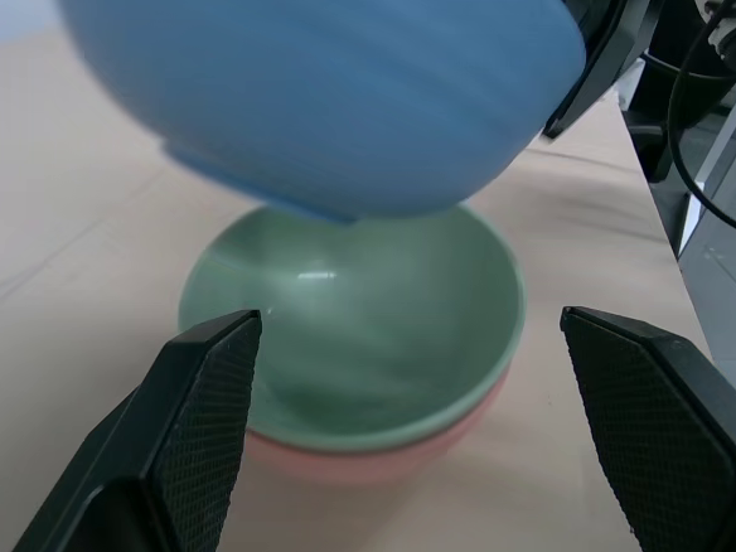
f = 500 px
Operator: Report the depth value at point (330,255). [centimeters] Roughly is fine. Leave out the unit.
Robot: 25
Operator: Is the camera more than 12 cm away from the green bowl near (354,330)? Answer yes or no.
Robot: Yes.
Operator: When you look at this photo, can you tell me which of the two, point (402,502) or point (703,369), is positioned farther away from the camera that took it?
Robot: point (402,502)
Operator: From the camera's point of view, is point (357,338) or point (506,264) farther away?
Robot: point (357,338)
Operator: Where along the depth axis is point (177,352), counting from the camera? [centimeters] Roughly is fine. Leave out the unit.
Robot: 7
